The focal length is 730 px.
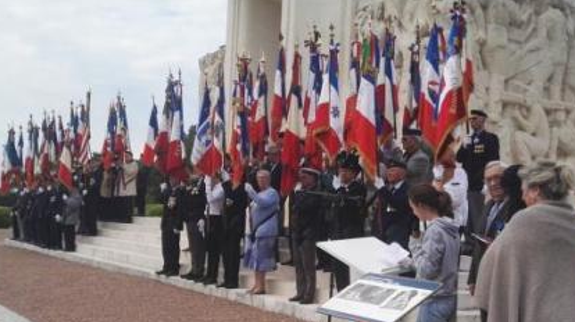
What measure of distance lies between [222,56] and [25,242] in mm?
8322

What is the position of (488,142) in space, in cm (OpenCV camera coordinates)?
(260, -24, 948)

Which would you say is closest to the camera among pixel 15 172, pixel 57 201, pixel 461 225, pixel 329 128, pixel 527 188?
pixel 527 188

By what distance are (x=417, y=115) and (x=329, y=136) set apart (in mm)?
1700

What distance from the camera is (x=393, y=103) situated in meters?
11.7

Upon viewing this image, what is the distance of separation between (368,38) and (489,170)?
25.0 feet

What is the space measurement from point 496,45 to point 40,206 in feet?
43.2

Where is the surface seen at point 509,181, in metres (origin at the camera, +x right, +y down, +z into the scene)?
(1.76, 0.16, 5.80)

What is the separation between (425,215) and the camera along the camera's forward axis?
4918 millimetres

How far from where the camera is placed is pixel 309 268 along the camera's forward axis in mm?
9645

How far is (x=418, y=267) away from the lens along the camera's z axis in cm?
491

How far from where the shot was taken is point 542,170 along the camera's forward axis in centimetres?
380

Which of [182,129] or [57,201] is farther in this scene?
[57,201]

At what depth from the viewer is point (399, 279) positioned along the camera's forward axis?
4058mm

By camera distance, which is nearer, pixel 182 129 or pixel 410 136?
pixel 410 136

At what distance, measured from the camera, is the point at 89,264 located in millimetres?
16837

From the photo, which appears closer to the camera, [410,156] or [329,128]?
[410,156]

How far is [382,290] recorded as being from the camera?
4028mm

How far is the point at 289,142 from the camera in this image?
1160 cm

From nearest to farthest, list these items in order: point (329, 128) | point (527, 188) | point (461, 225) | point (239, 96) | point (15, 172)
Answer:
point (527, 188)
point (461, 225)
point (329, 128)
point (239, 96)
point (15, 172)

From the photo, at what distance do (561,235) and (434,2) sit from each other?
1171cm

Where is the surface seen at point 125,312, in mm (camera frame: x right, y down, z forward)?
(-2161, 2033, 9827)

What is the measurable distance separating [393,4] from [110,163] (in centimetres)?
883
